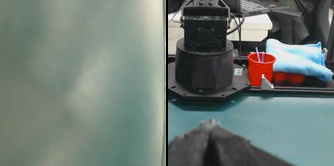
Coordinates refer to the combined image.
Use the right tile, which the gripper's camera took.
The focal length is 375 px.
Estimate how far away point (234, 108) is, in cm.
82.4
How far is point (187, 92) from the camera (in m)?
0.849
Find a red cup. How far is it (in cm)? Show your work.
Pixel: (261, 69)
Opposite edges: (247, 68), (273, 68)
Size in pixels = 273 - 247 = 26 px
True size: about 6.4 cm
Distance = focal length * true size / size in pixels = 375 * 6.4 / 26 = 92.3 cm
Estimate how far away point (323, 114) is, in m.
0.810
